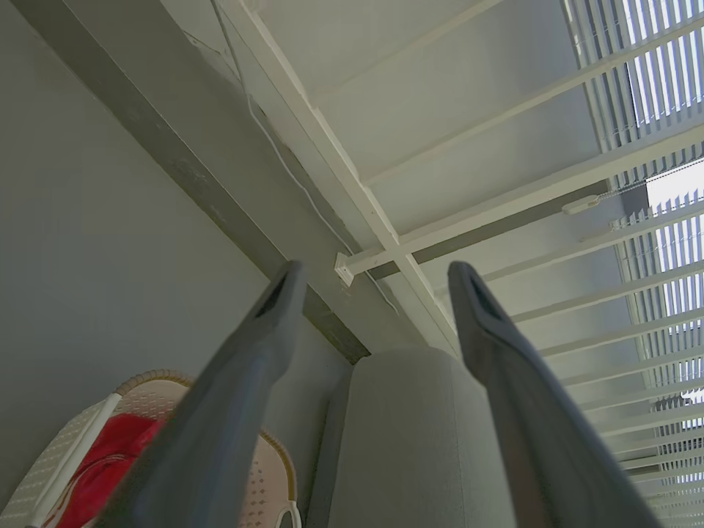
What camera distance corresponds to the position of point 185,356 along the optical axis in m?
0.572

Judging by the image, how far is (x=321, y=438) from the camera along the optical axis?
2.549 feet

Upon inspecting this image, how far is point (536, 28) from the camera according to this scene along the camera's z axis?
2.470 feet

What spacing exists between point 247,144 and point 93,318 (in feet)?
1.535

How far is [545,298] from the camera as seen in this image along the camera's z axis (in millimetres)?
1154

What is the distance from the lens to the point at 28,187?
1.488ft

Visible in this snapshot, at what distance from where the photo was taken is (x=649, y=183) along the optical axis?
811 mm

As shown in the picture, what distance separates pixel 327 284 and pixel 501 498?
540 mm

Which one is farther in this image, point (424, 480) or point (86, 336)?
point (424, 480)

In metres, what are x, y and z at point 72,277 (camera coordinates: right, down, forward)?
(-0.365, 0.018, 0.467)

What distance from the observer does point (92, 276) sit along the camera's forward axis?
489 millimetres

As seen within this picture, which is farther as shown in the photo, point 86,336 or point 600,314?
point 600,314

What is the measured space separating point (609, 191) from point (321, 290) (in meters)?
0.748

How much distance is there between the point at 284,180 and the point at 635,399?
1.345m

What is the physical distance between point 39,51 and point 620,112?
1086 mm

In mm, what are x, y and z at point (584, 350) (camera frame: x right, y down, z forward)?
(739, 276, 1106)

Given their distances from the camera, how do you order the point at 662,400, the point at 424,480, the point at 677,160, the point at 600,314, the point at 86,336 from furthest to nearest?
1. the point at 662,400
2. the point at 600,314
3. the point at 677,160
4. the point at 424,480
5. the point at 86,336

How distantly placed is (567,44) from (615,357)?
95.0cm

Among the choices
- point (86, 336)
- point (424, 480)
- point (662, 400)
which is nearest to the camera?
point (86, 336)

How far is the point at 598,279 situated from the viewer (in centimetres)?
105.9

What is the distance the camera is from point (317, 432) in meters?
0.770

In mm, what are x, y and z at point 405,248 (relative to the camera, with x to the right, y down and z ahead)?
(132, -40, 876)

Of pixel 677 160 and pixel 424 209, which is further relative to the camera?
pixel 424 209
